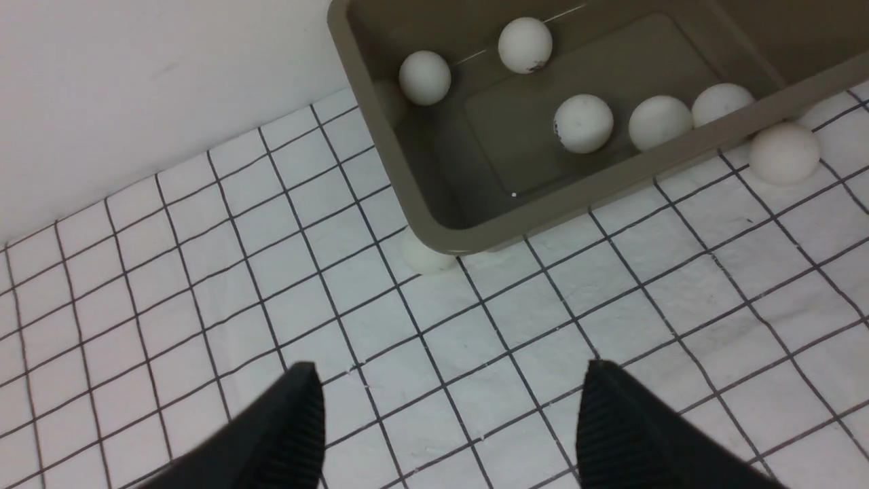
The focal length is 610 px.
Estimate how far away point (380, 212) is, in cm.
45.7
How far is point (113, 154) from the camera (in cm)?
48.7
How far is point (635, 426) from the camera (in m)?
0.090
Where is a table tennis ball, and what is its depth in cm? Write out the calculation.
Position in the image: (526, 38)
Edges: (498, 45), (552, 45)
Size in pixels = 552 - 498 = 54 px
True size ≈ 4.0 cm
Depth = focal length * true size / size in pixels = 610 * 4.0 / 54 = 45.2 cm
